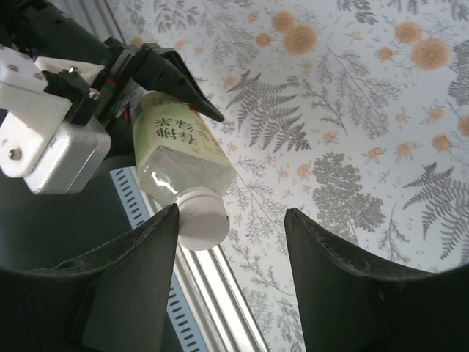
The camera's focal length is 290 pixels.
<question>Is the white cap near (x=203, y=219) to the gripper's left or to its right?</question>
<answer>Left</answer>
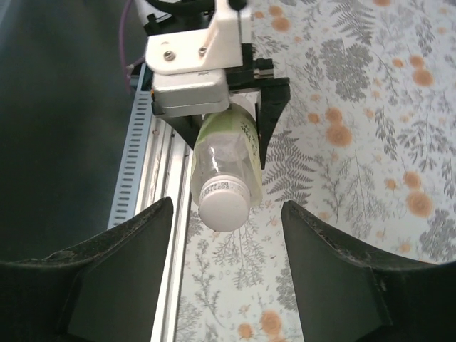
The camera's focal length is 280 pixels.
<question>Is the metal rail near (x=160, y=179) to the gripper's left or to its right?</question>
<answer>Left</answer>
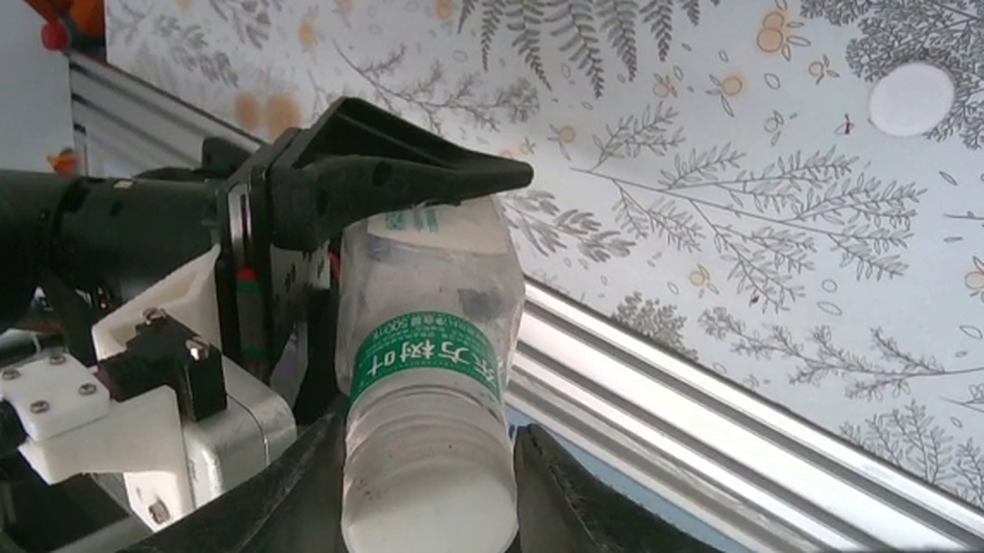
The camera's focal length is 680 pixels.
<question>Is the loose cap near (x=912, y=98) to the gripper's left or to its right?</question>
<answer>Right</answer>
